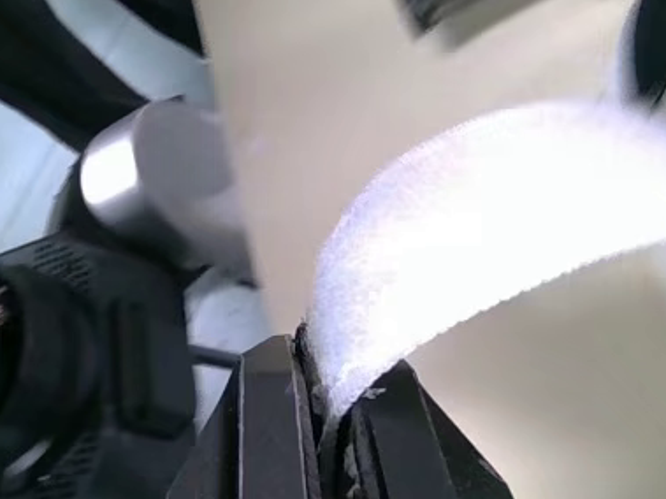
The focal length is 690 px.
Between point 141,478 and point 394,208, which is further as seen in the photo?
point 141,478

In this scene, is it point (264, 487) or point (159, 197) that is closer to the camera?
point (264, 487)

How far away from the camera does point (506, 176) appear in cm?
7.0

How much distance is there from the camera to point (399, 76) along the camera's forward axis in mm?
193

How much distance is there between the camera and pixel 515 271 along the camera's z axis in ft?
0.213

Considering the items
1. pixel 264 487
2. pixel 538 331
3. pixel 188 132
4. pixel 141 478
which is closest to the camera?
pixel 264 487

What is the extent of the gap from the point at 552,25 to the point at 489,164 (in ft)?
0.406

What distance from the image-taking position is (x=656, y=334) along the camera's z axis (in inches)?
5.76

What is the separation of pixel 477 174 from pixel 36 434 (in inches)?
8.71

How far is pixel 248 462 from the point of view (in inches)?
2.57

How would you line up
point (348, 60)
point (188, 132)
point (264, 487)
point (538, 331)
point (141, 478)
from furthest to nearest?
point (188, 132) > point (141, 478) > point (348, 60) > point (538, 331) > point (264, 487)

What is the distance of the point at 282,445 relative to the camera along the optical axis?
6.8cm

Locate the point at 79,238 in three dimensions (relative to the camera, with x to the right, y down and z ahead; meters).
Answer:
(-0.133, -0.006, 0.350)

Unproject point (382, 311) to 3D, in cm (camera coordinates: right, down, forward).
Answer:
(0.5, 0.6, 6.7)

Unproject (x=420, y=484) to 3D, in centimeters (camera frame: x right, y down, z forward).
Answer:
(0.8, 2.3, 6.6)

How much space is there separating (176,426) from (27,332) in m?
0.081

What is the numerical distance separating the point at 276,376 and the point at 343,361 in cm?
1.1

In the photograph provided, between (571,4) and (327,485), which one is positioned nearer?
(327,485)

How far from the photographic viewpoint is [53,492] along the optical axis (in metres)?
0.247

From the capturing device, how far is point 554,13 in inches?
7.11

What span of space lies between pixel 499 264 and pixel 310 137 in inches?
5.40

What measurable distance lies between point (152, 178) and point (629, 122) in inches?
11.46

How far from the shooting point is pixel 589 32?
0.576 feet
